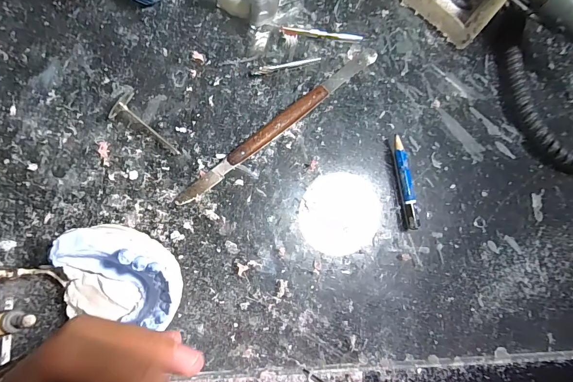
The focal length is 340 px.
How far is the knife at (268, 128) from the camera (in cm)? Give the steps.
Opposite edges: (176, 204), (374, 51)
True size parallel to the image plane ~ 17.0 cm
Size in pixels = sqrt((374 - 176)**2 + (204 - 51)**2) = 250 px
Distance = focal length * true size / size in pixels = 340 * 17.0 / 250 = 23.1 cm
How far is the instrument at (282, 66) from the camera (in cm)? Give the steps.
Opposite edges: (251, 73), (321, 59)
True size parallel to the image plane ~ 5.0 cm
Size in pixels = sqrt((321 - 251)**2 + (73 - 59)**2) = 71 px
Distance = focal length * true size / size in pixels = 340 * 5.0 / 71 = 23.9 cm
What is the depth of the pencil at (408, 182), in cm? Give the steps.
Opposite edges: (397, 134), (413, 230)
True size parallel to the image plane ~ 6.8 cm
Size in pixels = sqrt((413 - 397)**2 + (230 - 134)**2) = 97 px
Distance = focal length * true size / size in pixels = 340 * 6.8 / 97 = 23.8 cm
